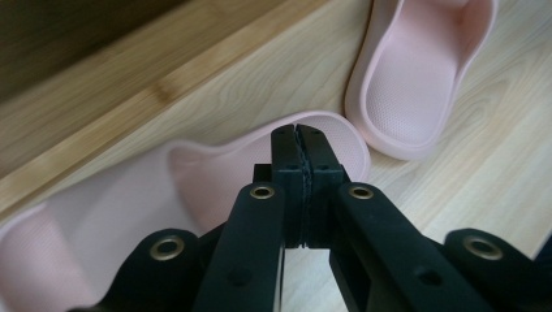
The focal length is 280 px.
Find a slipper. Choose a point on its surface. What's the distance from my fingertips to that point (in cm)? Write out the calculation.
Where the fingertips would meet: pixel (288, 143), depth ≈ 10.8 cm
Slipper: pixel (426, 35), depth ≈ 25.9 cm
Ahead = object depth - fingertip depth = 25.9 - 10.8 = 15.1 cm
Right of the fingertips ≈ 13.4 cm
Down from the fingertips ≈ -10.7 cm
Straight-line distance = √(ahead² + right² + down²) = √(15.1² + 13.4² + (-10.7)²) = 22.8 cm
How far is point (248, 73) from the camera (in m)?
0.25
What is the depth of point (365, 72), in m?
0.24
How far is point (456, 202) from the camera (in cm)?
24.7
